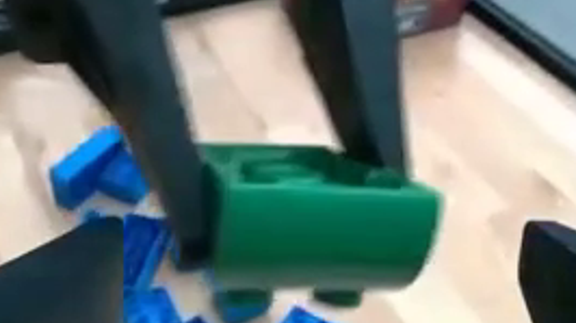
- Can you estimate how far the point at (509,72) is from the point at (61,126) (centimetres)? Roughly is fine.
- About 43 cm apart.
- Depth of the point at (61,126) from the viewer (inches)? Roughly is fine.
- 24 in.
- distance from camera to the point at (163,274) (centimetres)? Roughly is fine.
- 49 cm from the camera.
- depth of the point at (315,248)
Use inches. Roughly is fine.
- Estimated at 4 in.
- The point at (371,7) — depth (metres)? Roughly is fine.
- Maybe 0.14 m.
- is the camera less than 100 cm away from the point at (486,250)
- Yes
